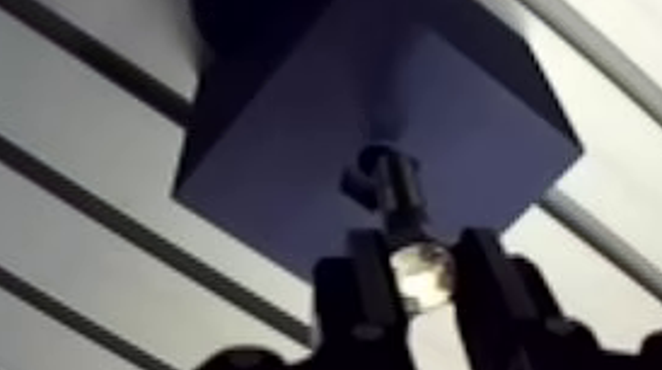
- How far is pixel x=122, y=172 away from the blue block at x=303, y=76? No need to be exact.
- about 12 centimetres
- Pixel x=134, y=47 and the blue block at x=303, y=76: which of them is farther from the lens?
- pixel x=134, y=47
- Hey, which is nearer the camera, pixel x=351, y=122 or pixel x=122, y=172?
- pixel x=351, y=122
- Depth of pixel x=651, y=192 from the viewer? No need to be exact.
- about 32 centimetres
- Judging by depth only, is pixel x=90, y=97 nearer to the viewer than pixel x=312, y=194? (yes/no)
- no
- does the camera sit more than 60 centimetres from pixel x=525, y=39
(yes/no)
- no
